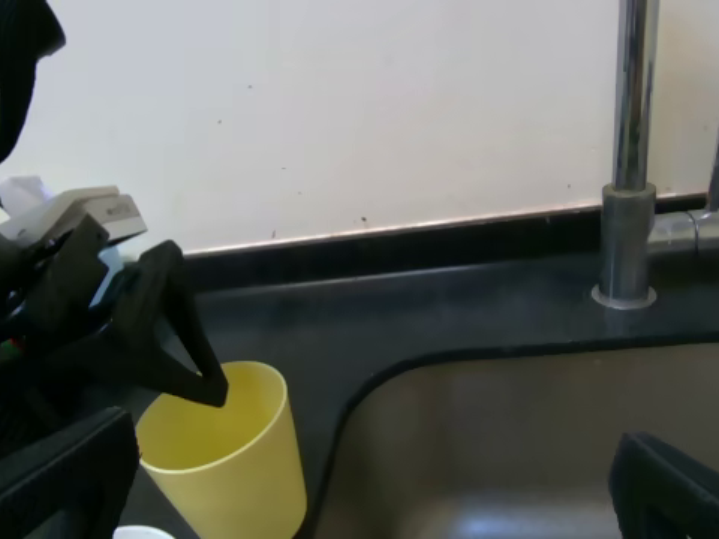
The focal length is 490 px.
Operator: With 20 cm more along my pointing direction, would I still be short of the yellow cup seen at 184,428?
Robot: no
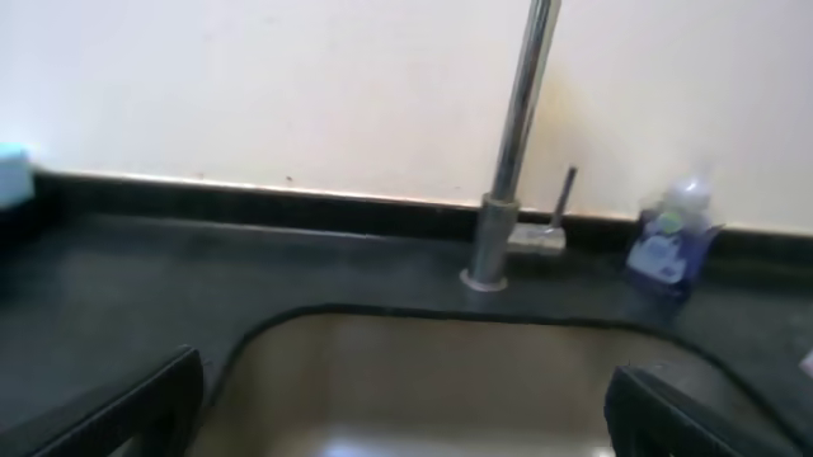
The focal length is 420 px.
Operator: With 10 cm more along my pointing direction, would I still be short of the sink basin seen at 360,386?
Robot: yes
